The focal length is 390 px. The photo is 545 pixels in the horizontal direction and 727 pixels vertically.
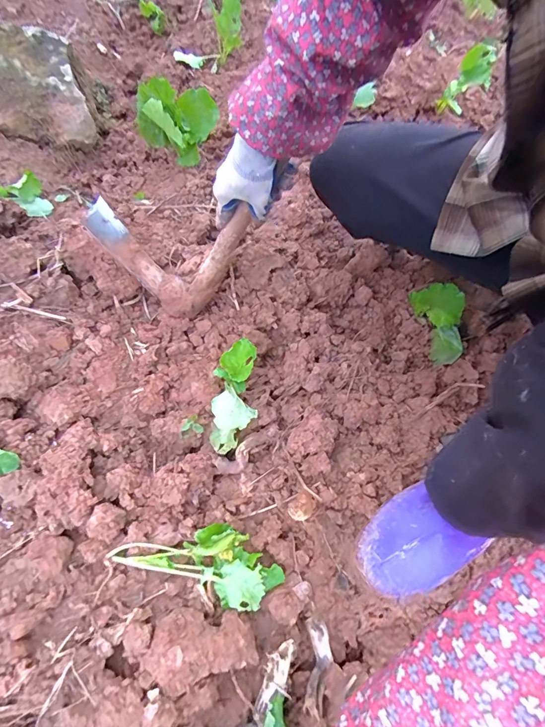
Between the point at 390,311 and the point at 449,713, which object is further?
the point at 390,311

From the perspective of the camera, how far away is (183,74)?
1.060m

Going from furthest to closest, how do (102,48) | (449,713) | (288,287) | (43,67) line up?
(102,48) → (43,67) → (288,287) → (449,713)

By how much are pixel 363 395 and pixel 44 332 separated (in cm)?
49.5

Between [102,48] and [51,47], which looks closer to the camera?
[51,47]

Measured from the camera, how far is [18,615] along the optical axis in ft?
1.366

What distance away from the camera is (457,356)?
1.969ft

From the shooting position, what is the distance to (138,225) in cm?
74.0

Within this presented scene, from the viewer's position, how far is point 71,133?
808 mm

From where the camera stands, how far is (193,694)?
37.4 cm

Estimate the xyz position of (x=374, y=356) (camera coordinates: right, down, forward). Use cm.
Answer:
(16.2, -1.1, 61.4)

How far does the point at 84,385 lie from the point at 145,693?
15.48 inches

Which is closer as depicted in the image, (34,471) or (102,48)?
(34,471)

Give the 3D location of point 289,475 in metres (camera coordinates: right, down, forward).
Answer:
(0.021, 0.145, 0.501)

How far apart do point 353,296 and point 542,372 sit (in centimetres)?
50.2

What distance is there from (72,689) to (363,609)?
309 mm

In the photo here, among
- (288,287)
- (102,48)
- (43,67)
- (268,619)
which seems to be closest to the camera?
(268,619)

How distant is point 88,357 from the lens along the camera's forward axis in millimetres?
604

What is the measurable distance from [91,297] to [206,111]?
44.9cm

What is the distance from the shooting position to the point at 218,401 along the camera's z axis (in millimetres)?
496

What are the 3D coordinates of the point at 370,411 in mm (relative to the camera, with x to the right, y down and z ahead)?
(132, 64, 520)

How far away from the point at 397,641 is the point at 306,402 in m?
0.298

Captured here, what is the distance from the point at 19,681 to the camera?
0.388 meters
